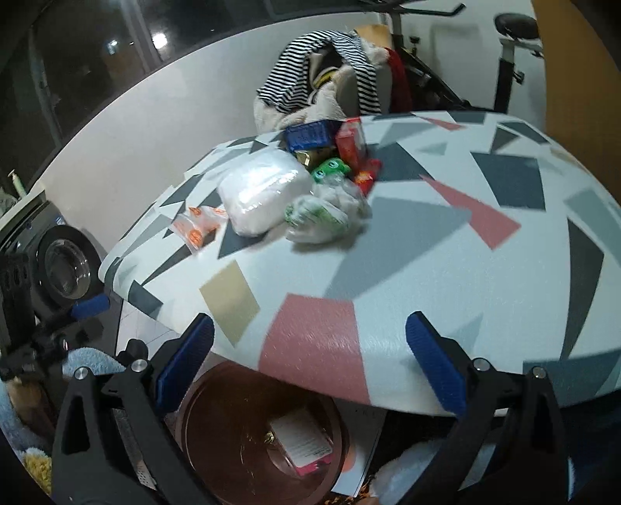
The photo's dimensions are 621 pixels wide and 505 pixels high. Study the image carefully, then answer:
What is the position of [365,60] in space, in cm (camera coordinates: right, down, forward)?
(19.1, -65.6, 62.7)

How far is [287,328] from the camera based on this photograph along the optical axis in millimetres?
170

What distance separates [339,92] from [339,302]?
0.70 m

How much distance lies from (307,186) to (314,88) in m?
0.77

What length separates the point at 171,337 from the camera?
84.6 cm

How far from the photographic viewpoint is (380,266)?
0.18 m

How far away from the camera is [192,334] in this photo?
0.09 metres

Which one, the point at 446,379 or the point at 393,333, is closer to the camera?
the point at 446,379

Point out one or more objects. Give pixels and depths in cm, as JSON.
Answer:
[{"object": "small packet", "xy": [200, 227], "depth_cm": 28.4}, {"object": "table", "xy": [446, 272], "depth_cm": 15.8}, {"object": "bin", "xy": [232, 427], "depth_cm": 35.8}, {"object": "crumpled bag", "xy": [326, 214], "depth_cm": 19.8}, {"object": "soft pack", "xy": [264, 190], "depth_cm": 23.7}, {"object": "basket", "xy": [310, 134], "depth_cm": 32.7}]

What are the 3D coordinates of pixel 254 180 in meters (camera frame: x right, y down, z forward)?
(-0.062, -0.075, 0.249)

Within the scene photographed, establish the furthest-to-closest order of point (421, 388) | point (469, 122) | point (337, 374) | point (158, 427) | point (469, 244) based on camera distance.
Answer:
point (469, 122)
point (469, 244)
point (337, 374)
point (421, 388)
point (158, 427)

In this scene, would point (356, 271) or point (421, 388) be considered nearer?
point (421, 388)

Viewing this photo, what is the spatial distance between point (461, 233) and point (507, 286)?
6.6cm

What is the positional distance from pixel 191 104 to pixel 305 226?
116.2cm

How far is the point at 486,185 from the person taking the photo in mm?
209

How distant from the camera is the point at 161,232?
38.0cm

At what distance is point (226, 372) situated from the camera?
0.33 metres

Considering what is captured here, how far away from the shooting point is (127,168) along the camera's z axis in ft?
3.04
